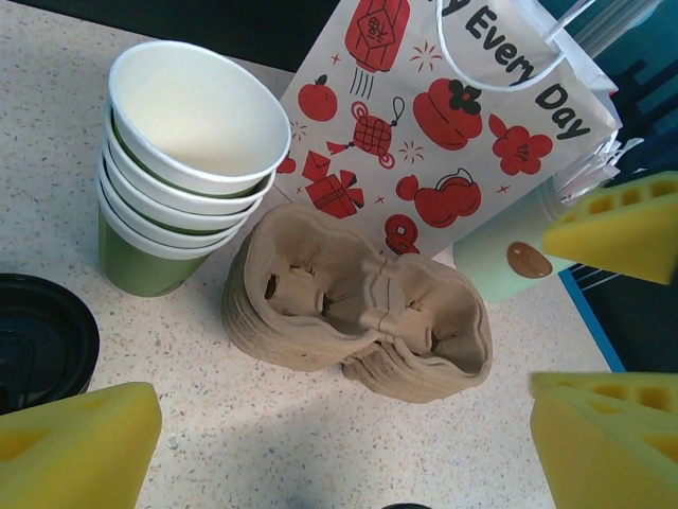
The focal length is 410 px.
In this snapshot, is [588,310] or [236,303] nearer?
[236,303]

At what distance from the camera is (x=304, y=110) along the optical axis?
381mm

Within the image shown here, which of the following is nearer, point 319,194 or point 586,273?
point 319,194

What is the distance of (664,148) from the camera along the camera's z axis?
63.0 cm

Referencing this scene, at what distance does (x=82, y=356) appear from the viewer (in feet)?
0.749

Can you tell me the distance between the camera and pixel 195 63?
21.7 centimetres

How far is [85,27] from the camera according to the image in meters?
0.414

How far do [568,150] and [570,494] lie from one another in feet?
0.907

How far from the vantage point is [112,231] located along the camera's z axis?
0.778 ft

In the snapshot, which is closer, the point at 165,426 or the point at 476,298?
the point at 165,426

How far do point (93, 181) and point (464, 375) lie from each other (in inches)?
13.28

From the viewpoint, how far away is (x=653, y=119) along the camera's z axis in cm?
64.1

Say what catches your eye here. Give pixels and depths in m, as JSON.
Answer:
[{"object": "brown pulp cup carrier", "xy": [360, 302], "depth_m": 0.303}]

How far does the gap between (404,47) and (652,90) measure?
0.561m

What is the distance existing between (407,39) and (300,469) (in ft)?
1.102

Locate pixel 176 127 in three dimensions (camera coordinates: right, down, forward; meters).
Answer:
(-0.091, -0.071, 0.231)

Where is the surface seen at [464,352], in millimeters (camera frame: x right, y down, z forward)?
(105, 82, 343)

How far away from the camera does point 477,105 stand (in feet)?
1.014
